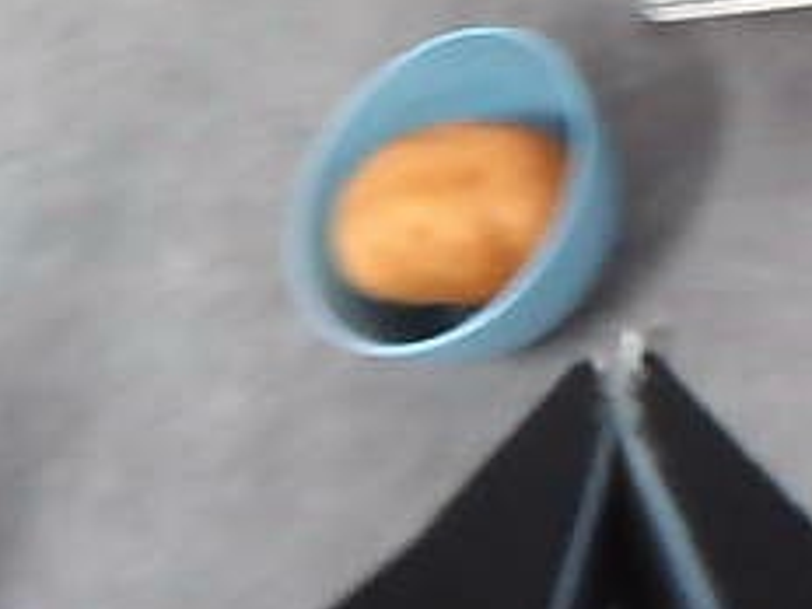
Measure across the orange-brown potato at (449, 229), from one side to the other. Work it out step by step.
Real size ≈ 5.9 cm
Opposite edges: (449, 124), (449, 302)
Apparent size = 302 - 124 = 178 px
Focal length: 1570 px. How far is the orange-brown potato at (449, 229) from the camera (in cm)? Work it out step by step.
Distance = focal length * real size / apparent size = 1570 * 5.9 / 178 = 52.0 cm
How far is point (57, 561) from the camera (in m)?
0.602
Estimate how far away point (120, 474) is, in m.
0.607
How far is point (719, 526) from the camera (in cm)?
9.9
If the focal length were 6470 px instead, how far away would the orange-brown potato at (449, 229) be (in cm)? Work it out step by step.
Distance = focal length * real size / apparent size = 6470 * 5.9 / 178 = 214.5 cm
